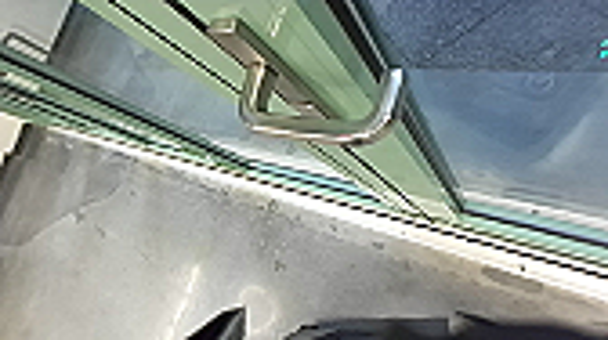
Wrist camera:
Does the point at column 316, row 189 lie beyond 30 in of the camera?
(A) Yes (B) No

A

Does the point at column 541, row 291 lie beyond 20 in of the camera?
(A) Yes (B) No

A

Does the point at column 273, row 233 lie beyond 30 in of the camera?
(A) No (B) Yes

B

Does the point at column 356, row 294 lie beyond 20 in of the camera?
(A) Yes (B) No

A

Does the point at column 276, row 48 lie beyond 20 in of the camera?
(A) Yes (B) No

B

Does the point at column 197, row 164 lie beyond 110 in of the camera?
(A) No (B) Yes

A

